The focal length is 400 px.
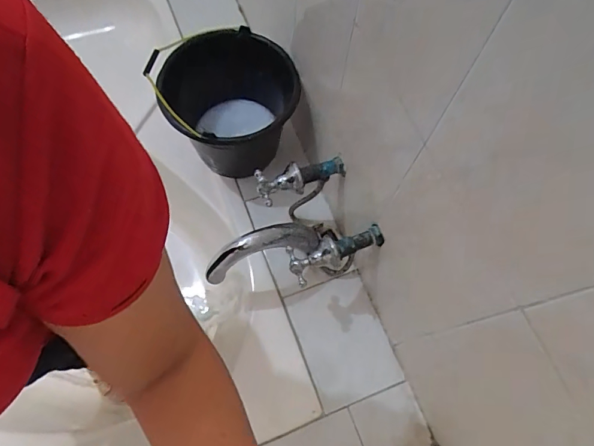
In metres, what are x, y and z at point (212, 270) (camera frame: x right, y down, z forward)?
(-0.160, 0.088, 0.751)

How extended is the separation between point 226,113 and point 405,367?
28.86 inches

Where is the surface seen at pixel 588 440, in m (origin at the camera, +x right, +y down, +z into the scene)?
(0.264, 0.197, 0.361)

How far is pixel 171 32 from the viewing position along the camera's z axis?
1.23 m

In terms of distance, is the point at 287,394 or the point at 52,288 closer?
the point at 52,288

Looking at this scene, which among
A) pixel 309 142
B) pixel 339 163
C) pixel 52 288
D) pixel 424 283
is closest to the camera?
pixel 52 288

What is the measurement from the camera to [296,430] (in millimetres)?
786

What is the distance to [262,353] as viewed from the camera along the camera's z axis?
84.7 cm

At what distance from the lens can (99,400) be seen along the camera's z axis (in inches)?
46.11

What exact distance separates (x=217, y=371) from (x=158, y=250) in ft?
0.47

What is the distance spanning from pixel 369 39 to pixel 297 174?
281 millimetres

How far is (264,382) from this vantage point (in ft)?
2.70

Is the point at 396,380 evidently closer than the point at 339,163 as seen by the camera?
No

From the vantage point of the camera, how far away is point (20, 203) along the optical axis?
15.6 centimetres

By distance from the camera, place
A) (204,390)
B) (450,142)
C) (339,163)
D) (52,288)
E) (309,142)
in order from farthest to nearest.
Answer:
1. (309,142)
2. (339,163)
3. (450,142)
4. (204,390)
5. (52,288)

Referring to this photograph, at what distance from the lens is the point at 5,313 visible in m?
0.18

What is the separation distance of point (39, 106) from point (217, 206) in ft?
2.82

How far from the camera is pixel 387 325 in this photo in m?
0.82

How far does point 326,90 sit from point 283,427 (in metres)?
0.69

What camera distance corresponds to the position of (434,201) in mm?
553

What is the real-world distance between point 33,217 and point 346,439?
78.1 cm

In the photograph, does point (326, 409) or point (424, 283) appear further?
point (326, 409)

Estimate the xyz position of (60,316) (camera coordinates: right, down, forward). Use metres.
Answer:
(-0.131, 0.052, 0.221)
